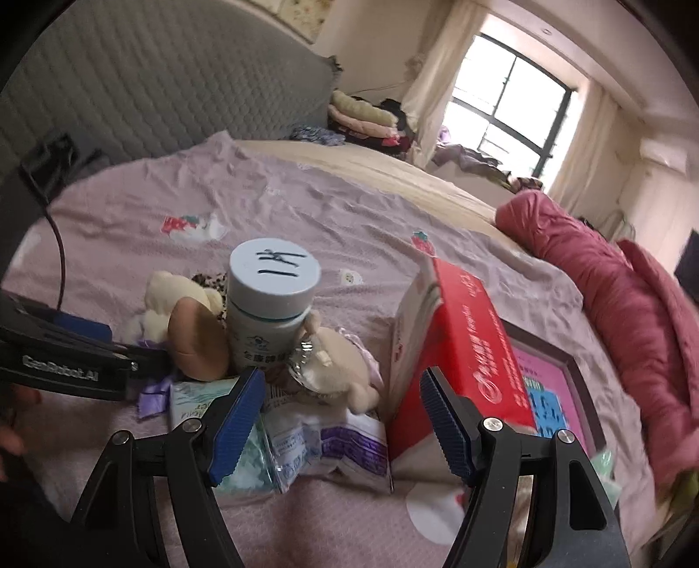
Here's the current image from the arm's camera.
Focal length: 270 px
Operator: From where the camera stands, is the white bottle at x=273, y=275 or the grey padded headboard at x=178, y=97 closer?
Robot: Going with the white bottle.
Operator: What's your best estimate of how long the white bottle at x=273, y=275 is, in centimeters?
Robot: It comes to about 7.6 centimeters.
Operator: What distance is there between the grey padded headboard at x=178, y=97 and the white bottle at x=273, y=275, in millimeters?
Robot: approx 746 millimeters
